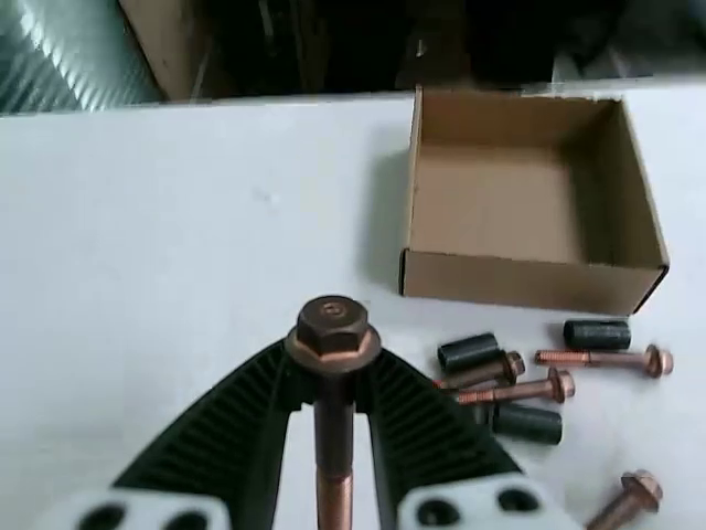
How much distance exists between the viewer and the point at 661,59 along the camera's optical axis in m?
1.577

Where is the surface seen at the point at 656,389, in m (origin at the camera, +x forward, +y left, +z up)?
(0.293, -0.178, -0.073)

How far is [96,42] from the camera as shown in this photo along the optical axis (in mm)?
822

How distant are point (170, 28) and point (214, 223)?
835 millimetres

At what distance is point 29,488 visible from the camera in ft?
0.902

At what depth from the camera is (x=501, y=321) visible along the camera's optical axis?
12.73 inches

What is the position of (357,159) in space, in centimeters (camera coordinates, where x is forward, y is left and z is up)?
(41.5, -0.3, 8.8)

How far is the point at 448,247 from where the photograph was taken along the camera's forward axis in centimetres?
35.7

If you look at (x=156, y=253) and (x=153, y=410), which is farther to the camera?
(x=156, y=253)

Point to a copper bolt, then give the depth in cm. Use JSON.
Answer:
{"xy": [333, 327], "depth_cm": 11.9}

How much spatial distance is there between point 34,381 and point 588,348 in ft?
1.121

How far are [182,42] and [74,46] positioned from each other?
13.36 inches

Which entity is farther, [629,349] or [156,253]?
[156,253]

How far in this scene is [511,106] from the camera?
374 millimetres

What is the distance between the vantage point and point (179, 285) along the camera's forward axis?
351mm

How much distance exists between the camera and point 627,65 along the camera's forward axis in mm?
1566

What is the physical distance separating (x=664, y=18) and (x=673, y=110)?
165.3cm

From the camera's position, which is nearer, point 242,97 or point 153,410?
point 153,410
